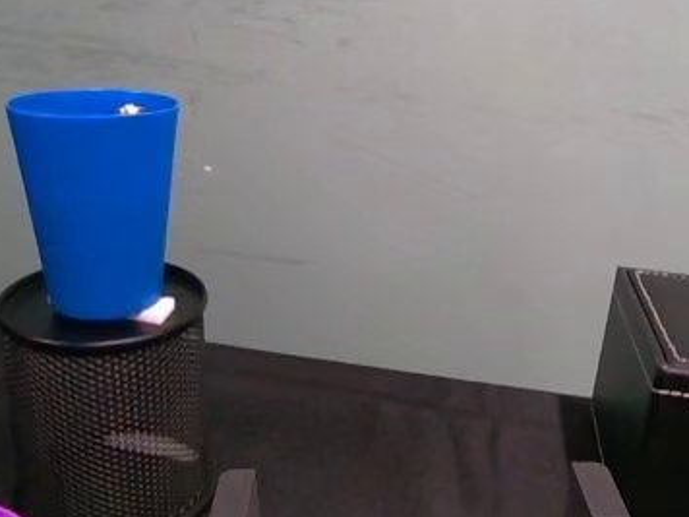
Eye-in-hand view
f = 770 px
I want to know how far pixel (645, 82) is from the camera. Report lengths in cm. 68.6 cm
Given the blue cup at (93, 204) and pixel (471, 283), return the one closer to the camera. the blue cup at (93, 204)
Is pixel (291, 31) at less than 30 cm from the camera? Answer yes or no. no
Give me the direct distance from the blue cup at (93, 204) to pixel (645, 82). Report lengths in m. 0.569 m
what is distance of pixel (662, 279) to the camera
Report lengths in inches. 15.5 in
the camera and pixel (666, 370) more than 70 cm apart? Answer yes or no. no
